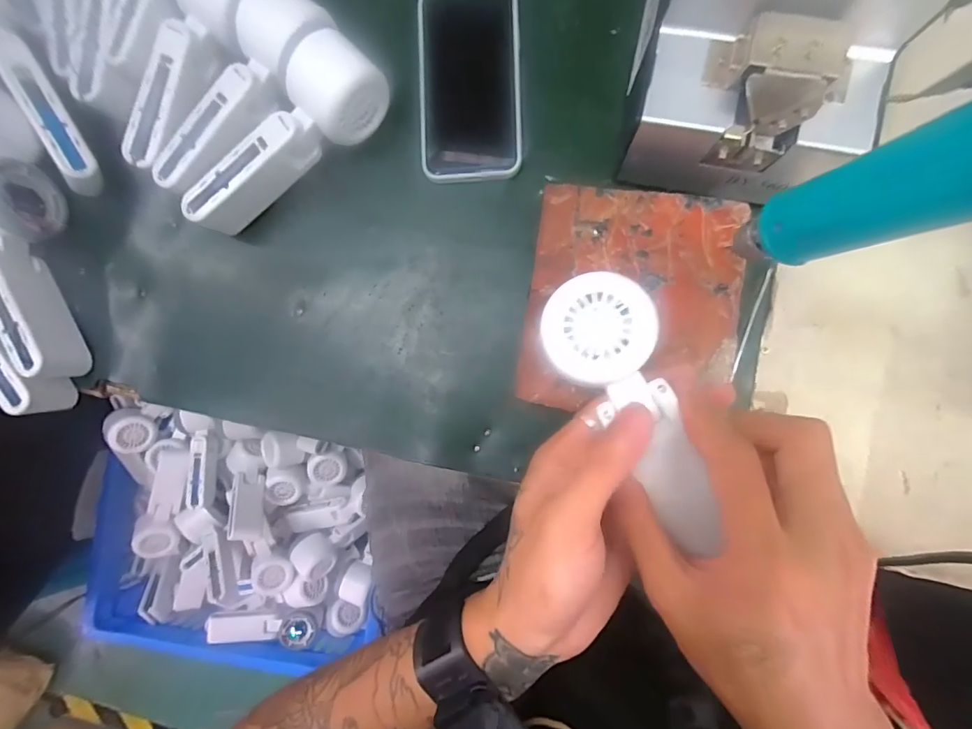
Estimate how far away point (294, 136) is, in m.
0.289
